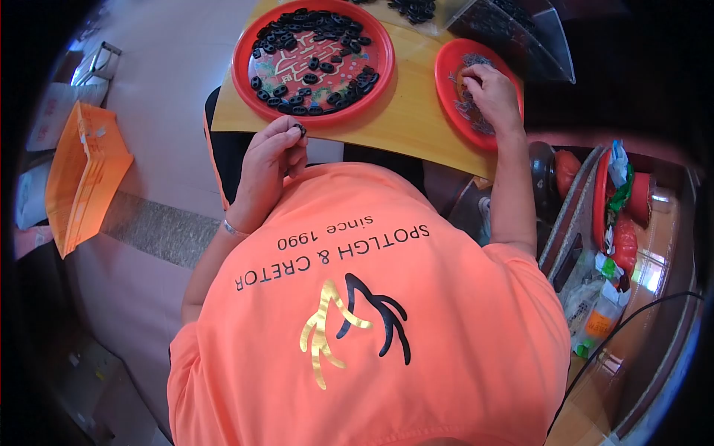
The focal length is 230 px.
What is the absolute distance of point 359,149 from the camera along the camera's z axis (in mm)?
478

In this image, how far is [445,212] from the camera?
3.348ft

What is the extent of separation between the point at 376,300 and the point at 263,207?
0.17 m

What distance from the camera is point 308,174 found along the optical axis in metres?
0.30

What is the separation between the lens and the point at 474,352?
0.13m

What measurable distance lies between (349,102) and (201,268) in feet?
1.07

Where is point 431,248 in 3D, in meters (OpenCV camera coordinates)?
(0.057, 0.010, 0.186)

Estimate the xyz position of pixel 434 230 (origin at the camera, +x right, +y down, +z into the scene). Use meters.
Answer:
(0.063, -0.006, 0.198)

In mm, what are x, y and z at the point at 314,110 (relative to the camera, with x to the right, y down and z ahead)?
(-71, -184, 290)

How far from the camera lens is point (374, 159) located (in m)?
0.47

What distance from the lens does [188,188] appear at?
89.1 cm

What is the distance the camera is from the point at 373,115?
318 mm

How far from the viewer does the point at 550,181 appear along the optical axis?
2.183ft

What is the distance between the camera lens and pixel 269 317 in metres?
0.15
